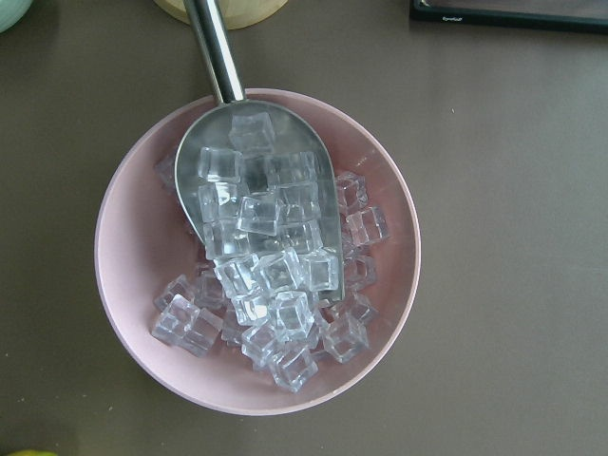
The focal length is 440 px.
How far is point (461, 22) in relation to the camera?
363 mm

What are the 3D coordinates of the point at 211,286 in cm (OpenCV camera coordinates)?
(-6.7, 4.3, 31.3)

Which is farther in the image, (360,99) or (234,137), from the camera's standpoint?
(360,99)

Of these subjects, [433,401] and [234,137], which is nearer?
[234,137]

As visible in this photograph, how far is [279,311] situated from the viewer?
27.8 centimetres

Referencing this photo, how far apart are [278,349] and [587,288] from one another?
0.264 m

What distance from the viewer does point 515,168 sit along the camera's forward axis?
0.365 meters

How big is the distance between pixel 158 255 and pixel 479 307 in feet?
0.850

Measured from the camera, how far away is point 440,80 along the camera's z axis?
366 mm

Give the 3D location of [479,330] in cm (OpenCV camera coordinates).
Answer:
(14.4, 8.6, 36.3)

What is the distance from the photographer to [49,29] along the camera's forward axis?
1.213ft

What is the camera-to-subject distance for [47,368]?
36.5 centimetres

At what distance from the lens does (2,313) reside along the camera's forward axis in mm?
366

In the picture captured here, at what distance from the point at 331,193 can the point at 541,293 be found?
0.214 meters

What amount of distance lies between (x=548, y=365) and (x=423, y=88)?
0.825 ft

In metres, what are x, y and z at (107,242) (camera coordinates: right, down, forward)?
(-0.123, 0.010, 0.275)

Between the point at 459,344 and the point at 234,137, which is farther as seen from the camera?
the point at 459,344

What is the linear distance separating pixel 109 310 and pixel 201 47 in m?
0.165

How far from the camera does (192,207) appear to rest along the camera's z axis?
0.278 m

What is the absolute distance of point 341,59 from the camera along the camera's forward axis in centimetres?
36.8

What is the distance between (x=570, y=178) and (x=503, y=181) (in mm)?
56
